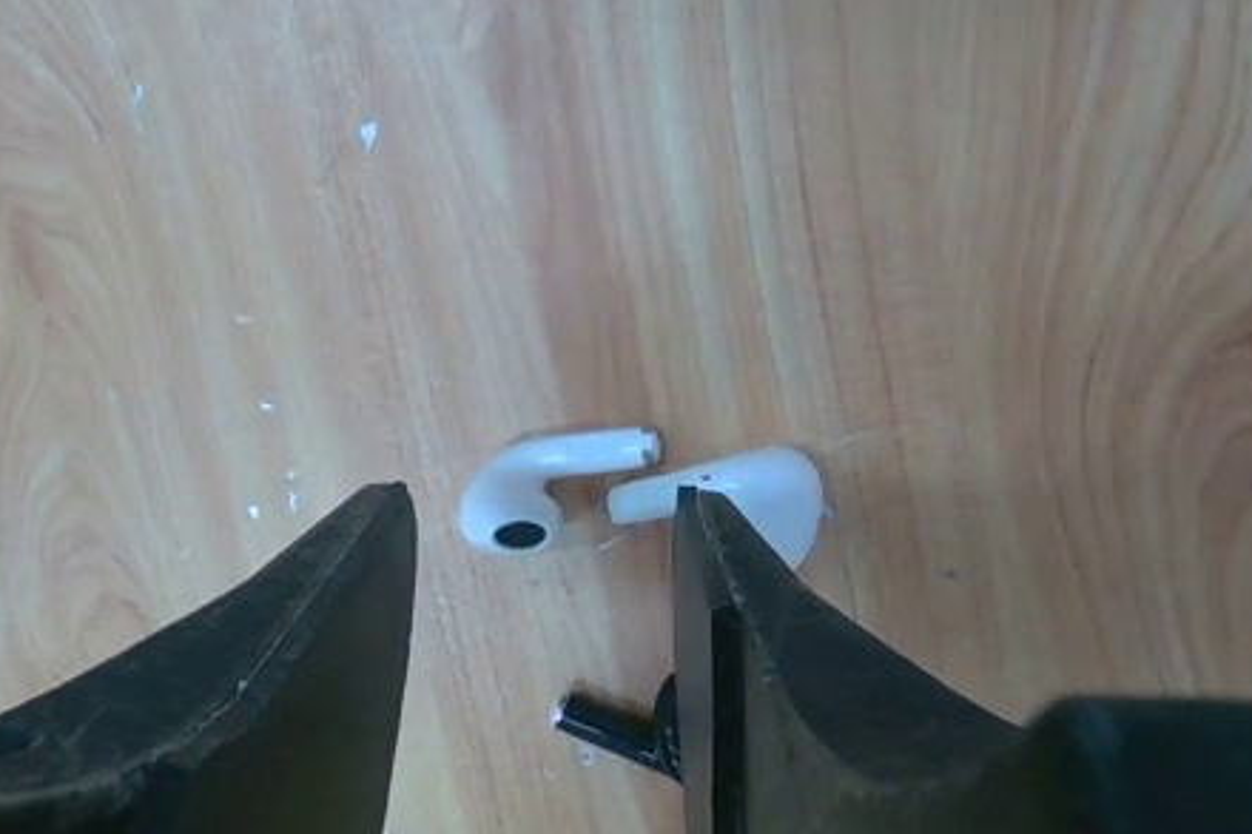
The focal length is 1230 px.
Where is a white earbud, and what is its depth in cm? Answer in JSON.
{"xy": [510, 516], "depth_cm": 18.7}
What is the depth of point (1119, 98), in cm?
16.1
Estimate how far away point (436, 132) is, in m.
0.184
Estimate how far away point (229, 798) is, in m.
0.076
